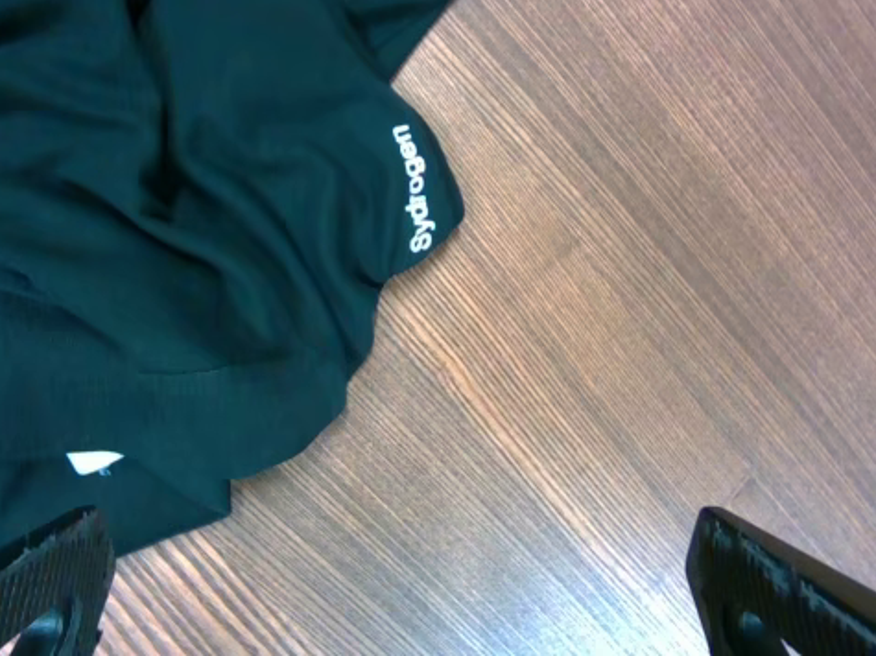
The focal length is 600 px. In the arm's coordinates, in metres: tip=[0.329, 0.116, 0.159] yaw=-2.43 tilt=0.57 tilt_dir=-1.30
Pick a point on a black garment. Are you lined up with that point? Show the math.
Black garment: at (135, 187)
Spot straight below the gripper: (309, 432)
Offset right in the picture ≈ -0.061 m
Offset up in the picture ≈ 0.083 m
Picture right, in the arm's axes = (cos(yaw), sin(yaw)) = (cos(-2.43), sin(-2.43)) = (-0.757, -0.653)
Picture up, in the arm's axes = (-sin(yaw), cos(yaw)) = (0.653, -0.757)
Move = offset right × picture right + offset up × picture up = -0.061 × (-0.757, -0.653) + 0.083 × (0.653, -0.757) = (0.100, -0.023) m
Goal = tip + move = (0.329, 0.116) + (0.100, -0.023) = (0.429, 0.093) m
Length of the move = √(0.100² + (-0.023)²) = 0.103 m
Lined up (within 0.02 m)? 0.103 ≥ 0.02, so no
